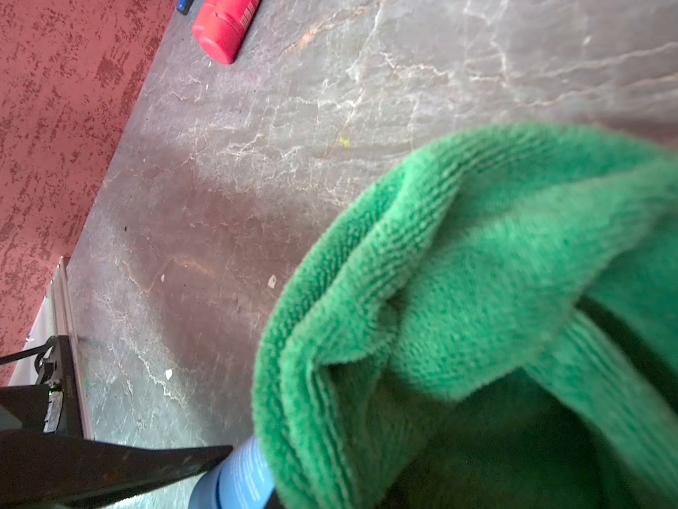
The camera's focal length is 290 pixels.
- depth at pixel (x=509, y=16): 11.6 centimetres
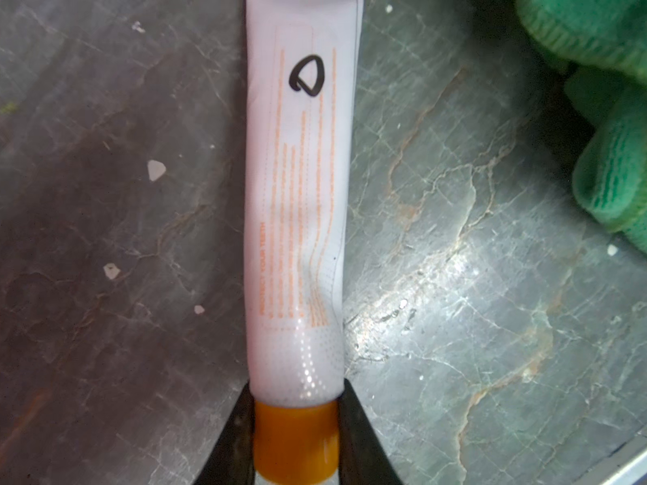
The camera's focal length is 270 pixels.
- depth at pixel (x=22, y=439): 11.5 centimetres
